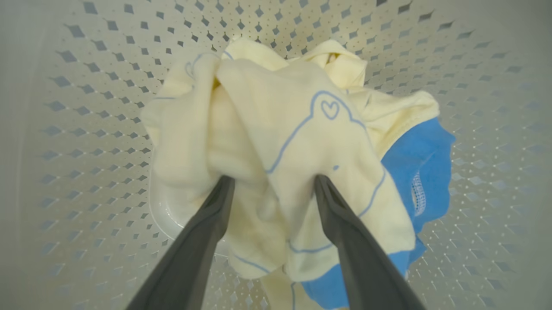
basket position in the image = [77, 129]
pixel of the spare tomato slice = Not in the image.
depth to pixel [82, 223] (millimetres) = 140
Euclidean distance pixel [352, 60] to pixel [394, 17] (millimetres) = 30
